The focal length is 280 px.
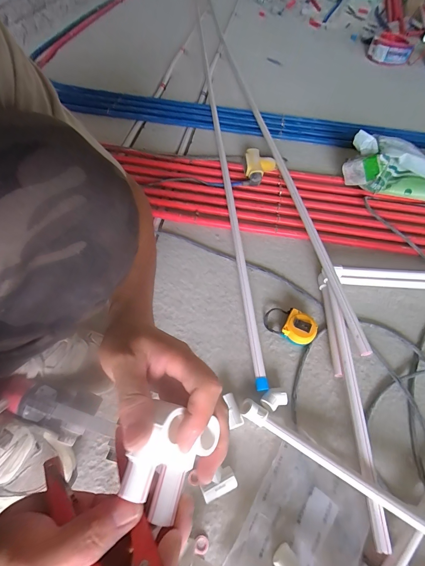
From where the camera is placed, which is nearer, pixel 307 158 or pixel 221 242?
pixel 221 242

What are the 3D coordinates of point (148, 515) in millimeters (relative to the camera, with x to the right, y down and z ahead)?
(-47, 172, 203)

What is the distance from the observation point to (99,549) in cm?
17.9

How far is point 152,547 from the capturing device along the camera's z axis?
0.623 ft

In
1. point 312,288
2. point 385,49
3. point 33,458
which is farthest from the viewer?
point 385,49

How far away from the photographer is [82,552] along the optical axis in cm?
17.4

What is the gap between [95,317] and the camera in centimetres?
60.3

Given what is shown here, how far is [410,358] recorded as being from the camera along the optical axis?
0.561 metres

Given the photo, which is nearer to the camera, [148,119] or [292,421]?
[292,421]

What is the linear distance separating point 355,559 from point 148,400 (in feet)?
1.427

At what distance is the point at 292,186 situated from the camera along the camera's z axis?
777 mm

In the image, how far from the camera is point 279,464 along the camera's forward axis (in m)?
0.458

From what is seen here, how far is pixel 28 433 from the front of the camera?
0.416 meters

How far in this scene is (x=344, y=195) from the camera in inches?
32.05

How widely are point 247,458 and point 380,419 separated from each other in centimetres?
25.5

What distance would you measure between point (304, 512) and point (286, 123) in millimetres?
1095

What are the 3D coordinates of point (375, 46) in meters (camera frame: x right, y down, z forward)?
(0.766, -1.114, 1.297)

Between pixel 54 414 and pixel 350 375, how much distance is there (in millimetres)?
485

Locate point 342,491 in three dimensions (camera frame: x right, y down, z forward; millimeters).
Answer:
(203, 325, 430)

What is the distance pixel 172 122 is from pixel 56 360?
894mm

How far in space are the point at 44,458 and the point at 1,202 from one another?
430 millimetres

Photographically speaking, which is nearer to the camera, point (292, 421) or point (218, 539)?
point (218, 539)

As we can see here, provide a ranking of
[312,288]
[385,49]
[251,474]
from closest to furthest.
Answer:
[251,474] → [312,288] → [385,49]
